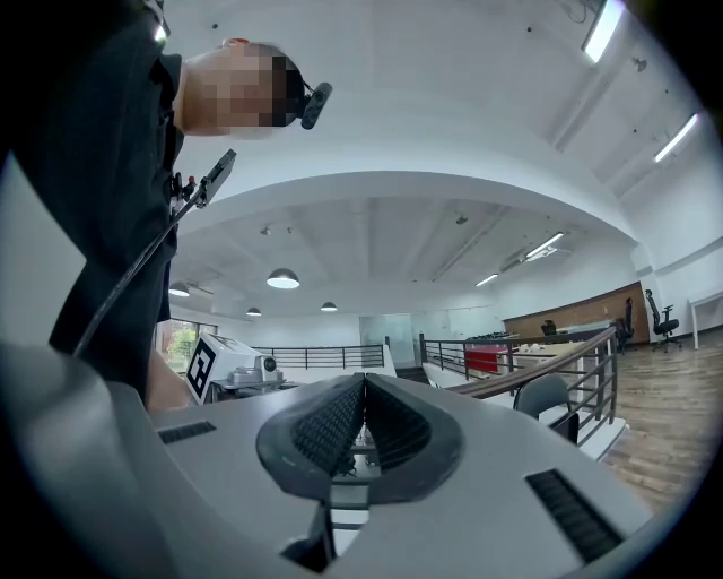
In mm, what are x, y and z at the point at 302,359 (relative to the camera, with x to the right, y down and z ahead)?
(-2463, 2737, 6362)

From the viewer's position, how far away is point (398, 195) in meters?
1.079

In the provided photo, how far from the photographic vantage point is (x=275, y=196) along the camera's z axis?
0.996m

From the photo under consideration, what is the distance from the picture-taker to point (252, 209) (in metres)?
1.069

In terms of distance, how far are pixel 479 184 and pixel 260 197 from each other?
4.960 feet

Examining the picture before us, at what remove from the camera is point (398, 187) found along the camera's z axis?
3.309ft

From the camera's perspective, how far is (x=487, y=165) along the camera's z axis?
2.984 ft

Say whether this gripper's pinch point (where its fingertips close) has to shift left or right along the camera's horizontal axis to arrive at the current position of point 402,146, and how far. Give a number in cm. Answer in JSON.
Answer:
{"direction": "right", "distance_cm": 26.8}

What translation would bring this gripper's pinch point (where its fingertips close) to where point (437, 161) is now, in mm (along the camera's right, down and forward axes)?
(491, -899, 794)

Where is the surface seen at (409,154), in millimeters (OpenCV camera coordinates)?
(297, -884, 909)

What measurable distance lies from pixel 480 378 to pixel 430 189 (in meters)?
3.759

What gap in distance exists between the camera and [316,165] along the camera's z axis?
2.994 ft

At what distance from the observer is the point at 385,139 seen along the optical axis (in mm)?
928

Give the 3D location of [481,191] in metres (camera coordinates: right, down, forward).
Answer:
(0.855, -0.718, 0.983)

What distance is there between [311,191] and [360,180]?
1.097ft

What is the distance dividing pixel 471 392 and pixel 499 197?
1.358 meters

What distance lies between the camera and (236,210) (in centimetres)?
104.5

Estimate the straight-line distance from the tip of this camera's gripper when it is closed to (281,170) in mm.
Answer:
1288

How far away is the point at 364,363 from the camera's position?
647.6cm

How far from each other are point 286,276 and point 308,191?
1.815 m

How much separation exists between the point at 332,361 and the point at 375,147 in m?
6.774
